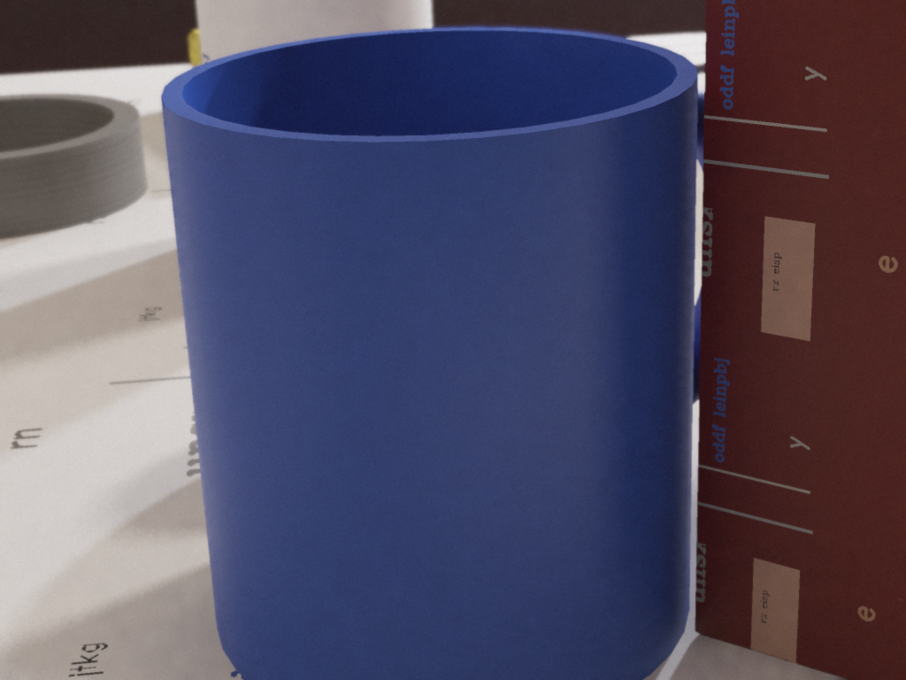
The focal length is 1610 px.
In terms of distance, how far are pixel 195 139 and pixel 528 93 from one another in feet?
0.243

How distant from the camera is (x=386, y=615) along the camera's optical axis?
0.229m

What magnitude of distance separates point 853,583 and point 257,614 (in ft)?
0.291

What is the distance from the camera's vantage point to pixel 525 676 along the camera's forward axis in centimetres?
23.3

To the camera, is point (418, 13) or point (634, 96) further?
point (418, 13)

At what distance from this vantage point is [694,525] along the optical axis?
29.2 cm

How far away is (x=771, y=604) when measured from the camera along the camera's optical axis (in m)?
0.247

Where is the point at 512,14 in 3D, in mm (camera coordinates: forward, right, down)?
(997, 37, -201)

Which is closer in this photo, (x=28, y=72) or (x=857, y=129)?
(x=857, y=129)

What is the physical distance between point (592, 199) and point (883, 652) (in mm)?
83

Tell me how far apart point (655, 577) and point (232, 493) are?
65 mm

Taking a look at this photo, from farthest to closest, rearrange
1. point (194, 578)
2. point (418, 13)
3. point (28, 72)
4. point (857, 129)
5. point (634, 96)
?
point (28, 72) > point (418, 13) > point (194, 578) > point (634, 96) > point (857, 129)

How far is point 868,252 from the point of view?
219 mm

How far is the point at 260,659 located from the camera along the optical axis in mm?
245

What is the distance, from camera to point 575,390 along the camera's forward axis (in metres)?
0.220

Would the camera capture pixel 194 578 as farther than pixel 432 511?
Yes

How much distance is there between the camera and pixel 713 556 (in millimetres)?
250

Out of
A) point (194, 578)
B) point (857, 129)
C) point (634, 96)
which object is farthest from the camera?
point (194, 578)

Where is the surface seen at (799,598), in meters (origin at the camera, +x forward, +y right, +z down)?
(0.244, 0.052, 0.039)

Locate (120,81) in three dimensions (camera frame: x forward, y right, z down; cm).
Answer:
(68.4, -14.1, -11.0)

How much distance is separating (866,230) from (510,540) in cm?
6.5

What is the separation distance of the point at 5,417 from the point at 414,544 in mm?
158

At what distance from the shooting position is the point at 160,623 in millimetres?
267
